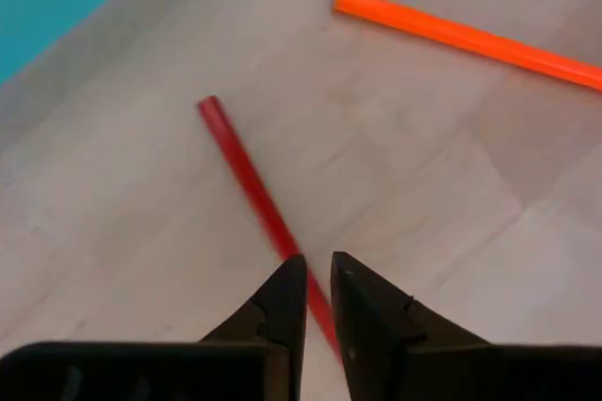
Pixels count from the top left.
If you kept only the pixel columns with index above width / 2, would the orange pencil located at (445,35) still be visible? yes
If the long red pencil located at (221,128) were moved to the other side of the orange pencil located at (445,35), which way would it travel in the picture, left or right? right
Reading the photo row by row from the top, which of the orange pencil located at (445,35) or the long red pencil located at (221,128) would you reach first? the orange pencil
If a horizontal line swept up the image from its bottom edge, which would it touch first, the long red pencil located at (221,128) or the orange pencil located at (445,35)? the long red pencil
